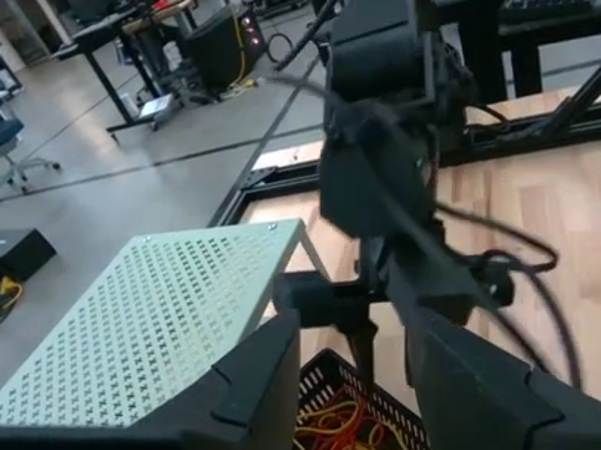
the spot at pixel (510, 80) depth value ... 42.8 in
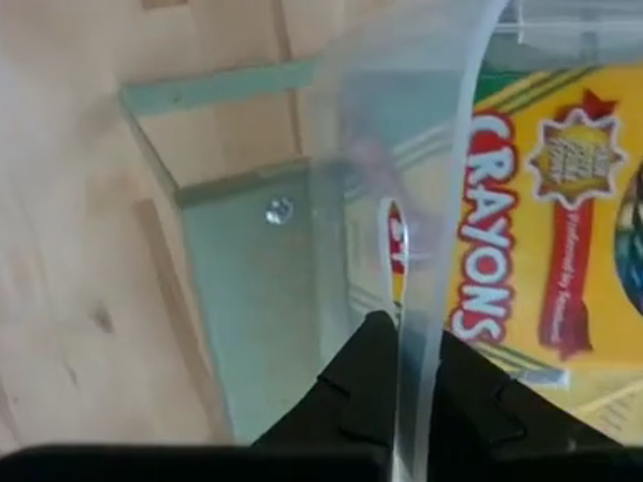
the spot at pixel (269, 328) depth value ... 7.3 in
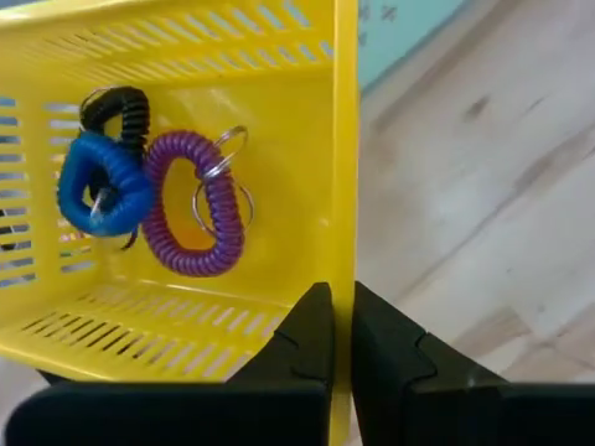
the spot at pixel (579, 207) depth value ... 11.8 in
